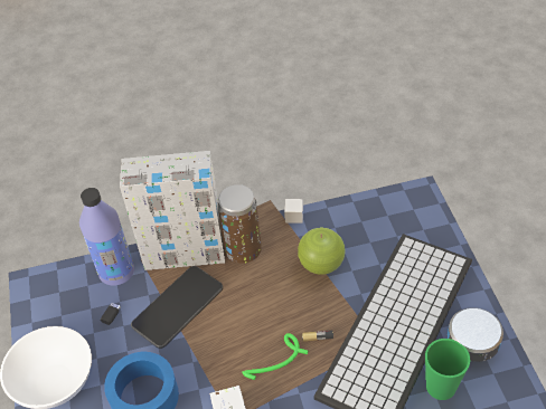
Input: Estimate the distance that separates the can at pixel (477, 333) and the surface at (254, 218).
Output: Straight line: 41 centimeters.
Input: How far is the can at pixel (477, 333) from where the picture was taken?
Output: That's 127 centimeters.
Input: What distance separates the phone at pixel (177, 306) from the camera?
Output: Roughly 137 centimeters.
